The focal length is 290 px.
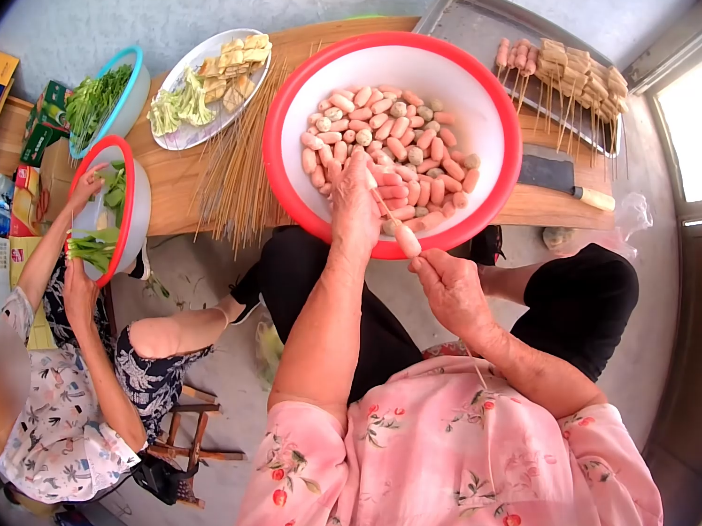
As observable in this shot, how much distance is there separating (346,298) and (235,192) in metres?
0.352

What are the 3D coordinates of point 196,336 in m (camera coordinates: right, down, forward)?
(-0.303, 0.142, 0.494)

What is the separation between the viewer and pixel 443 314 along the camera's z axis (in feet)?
0.935

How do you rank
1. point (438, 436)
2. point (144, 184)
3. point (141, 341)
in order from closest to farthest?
point (438, 436), point (141, 341), point (144, 184)

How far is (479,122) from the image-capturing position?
39.4 centimetres

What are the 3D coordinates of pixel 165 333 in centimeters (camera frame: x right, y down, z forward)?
(-30.7, 11.4, 39.2)

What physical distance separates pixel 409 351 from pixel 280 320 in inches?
8.40

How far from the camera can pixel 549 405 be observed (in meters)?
0.237

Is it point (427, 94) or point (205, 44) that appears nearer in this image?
point (427, 94)

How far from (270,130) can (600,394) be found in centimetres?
57.2

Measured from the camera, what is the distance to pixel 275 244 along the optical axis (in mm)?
356

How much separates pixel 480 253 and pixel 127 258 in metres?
0.852

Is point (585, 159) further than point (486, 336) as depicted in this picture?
Yes

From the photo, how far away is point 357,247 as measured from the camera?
0.323 metres

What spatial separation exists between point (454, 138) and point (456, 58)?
0.147m

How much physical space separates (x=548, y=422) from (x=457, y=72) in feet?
1.624

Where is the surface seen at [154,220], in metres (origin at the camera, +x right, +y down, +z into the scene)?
(-0.474, -0.102, 0.572)

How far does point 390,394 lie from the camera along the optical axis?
0.987ft

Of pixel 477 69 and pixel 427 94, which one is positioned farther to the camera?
pixel 427 94

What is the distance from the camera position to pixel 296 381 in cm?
29.2

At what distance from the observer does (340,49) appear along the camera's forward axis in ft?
1.217

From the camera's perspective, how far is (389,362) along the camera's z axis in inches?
16.31

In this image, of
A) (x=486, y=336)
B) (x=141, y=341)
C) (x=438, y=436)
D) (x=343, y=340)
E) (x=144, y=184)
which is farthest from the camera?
(x=144, y=184)
